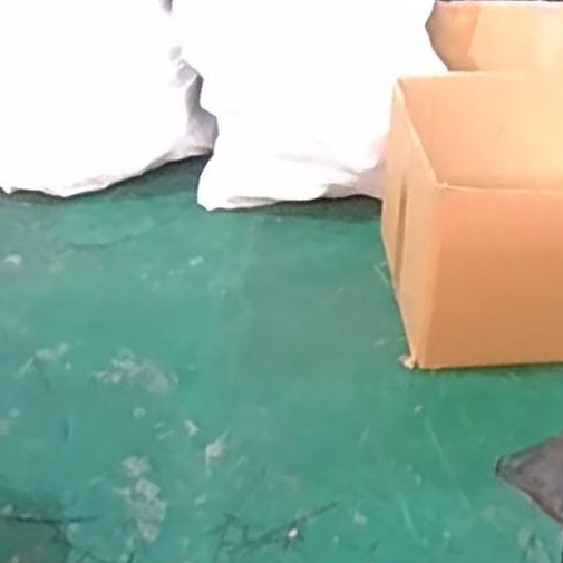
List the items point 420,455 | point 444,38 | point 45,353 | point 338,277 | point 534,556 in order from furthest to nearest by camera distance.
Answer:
1. point 444,38
2. point 338,277
3. point 45,353
4. point 420,455
5. point 534,556

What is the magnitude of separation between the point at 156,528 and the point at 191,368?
0.991 feet

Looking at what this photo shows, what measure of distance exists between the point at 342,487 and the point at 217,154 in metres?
0.83

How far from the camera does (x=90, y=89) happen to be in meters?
1.72

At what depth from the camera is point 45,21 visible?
5.587ft

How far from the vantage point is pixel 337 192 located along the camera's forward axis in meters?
1.64

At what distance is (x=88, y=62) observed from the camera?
1.72 m

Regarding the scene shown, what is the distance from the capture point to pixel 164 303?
4.796 ft

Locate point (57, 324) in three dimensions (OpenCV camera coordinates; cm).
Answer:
(-35.1, 6.5, 141.7)

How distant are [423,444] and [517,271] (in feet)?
0.93

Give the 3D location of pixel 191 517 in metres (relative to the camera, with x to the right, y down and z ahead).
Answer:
(-0.108, 0.287, 1.111)

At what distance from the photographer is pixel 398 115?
1434mm

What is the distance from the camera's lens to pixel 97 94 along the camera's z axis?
1.72 metres

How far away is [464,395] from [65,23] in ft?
3.48

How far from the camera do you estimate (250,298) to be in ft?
4.91

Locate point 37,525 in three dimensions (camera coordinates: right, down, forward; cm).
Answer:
(-28.8, 28.8, 110.1)

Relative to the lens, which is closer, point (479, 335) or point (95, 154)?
point (479, 335)

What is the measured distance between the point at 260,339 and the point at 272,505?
345mm

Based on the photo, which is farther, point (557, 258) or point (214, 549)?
point (557, 258)

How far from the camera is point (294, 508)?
111.8 centimetres

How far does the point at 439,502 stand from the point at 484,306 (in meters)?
0.30

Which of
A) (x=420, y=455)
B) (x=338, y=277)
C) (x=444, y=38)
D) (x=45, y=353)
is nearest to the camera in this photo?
(x=420, y=455)

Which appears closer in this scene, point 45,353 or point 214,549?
point 214,549
